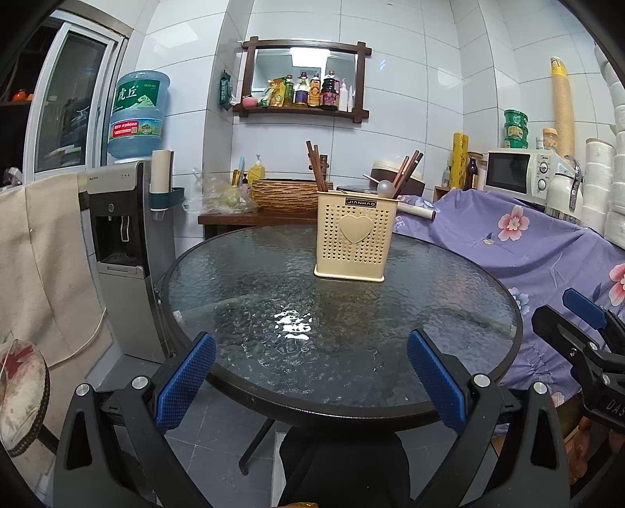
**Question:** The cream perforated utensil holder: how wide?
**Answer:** ~13.1 cm

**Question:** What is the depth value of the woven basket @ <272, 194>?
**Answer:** ~96.6 cm

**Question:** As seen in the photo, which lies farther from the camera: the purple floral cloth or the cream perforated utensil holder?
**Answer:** The purple floral cloth

